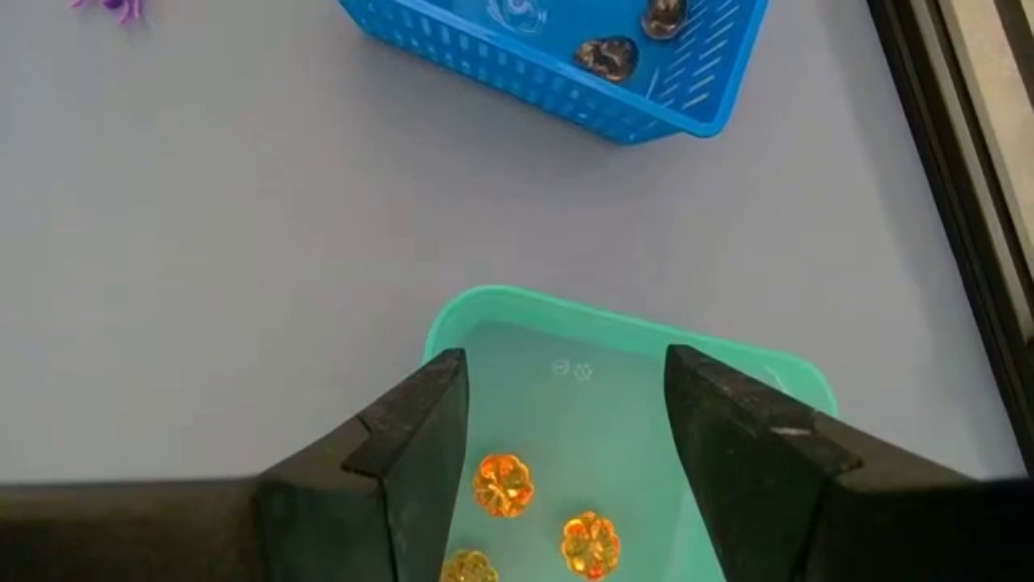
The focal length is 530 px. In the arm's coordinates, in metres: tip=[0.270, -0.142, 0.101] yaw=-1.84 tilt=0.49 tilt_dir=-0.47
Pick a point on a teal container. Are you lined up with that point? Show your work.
Teal container: pixel (566, 358)
Going straight down, the gripper lands at: (514, 370)
Error right in the image ≈ 0.021 m
Error up in the image ≈ 0.005 m
Image right, in the arm's axes = (cos(yaw), sin(yaw)) = (cos(-1.84), sin(-1.84)) = (-0.266, -0.964)
Image up, in the arm's axes = (-sin(yaw), cos(yaw)) = (0.964, -0.266)
Move = error right · image right + error up · image up = 0.021 · (-0.266, -0.964) + 0.005 · (0.964, -0.266) = (-0.001, -0.022) m
Goal = tip + move = (0.270, -0.142) + (-0.001, -0.022) = (0.269, -0.164) m
Distance to move = √((-0.001)² + (-0.022)²) = 0.022 m
Lined up (within 0.02 m)? 0.022 ≥ 0.02, so no
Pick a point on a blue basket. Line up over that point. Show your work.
Blue basket: pixel (504, 41)
Going straight down, the gripper lands at: (514, 370)
Error right in the image ≈ -0.010 m
Error up in the image ≈ 0.103 m
Image right, in the arm's axes = (cos(yaw), sin(yaw)) = (cos(-1.84), sin(-1.84)) = (-0.266, -0.964)
Image up, in the arm's axes = (-sin(yaw), cos(yaw)) = (0.964, -0.266)
Move = error right · image right + error up · image up = -0.010 · (-0.266, -0.964) + 0.103 · (0.964, -0.266) = (0.102, -0.018) m
Goal = tip + move = (0.270, -0.142) + (0.102, -0.018) = (0.372, -0.160) m
Distance to move = √(0.102² + (-0.018)²) = 0.104 m
Already lined up (within 0.02 m)? 0.104 ≥ 0.02, so no
